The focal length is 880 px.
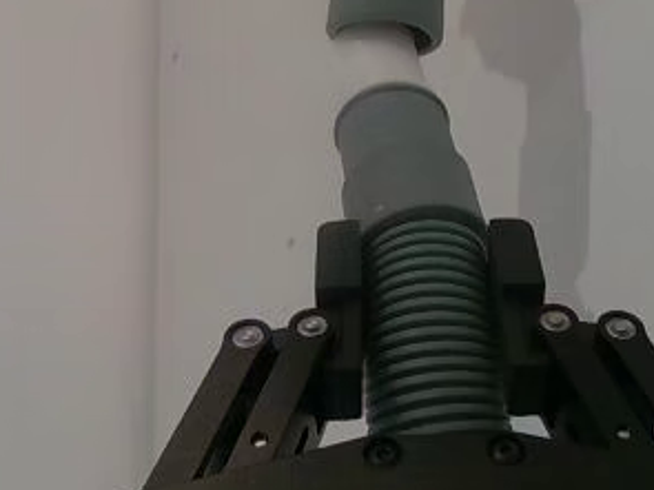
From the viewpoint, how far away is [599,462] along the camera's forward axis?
115mm

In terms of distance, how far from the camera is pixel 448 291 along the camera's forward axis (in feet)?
0.512

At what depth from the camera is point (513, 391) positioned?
0.489 feet

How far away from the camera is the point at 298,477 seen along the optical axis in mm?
114

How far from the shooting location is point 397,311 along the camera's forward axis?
6.11 inches

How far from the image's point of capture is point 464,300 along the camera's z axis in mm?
156

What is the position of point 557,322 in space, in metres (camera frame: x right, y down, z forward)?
(0.040, 0.013, 0.151)

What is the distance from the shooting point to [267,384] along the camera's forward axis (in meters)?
0.142

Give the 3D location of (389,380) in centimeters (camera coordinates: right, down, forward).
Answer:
(1.1, 2.3, 15.1)

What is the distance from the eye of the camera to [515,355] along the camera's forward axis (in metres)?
0.147

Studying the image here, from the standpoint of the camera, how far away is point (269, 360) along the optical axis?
14.6 cm
